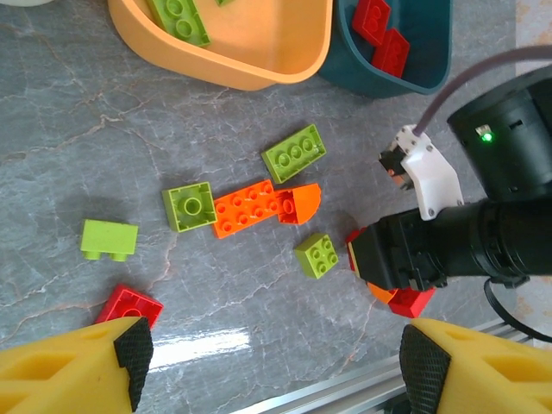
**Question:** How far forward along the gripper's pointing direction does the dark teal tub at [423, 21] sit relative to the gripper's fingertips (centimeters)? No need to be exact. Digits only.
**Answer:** 37

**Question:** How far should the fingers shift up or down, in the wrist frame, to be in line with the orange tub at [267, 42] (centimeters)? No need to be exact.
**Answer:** up: 7

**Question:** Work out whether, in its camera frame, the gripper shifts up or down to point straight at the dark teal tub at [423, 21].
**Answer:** up

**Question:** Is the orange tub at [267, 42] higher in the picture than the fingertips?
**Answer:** yes

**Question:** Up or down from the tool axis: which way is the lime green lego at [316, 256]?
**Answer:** down

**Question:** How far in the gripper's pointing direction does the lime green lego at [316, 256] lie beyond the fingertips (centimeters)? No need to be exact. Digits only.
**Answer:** 20

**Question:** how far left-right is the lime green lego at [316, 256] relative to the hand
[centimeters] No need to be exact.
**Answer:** right: 4

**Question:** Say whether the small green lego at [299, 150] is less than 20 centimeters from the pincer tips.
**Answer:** no

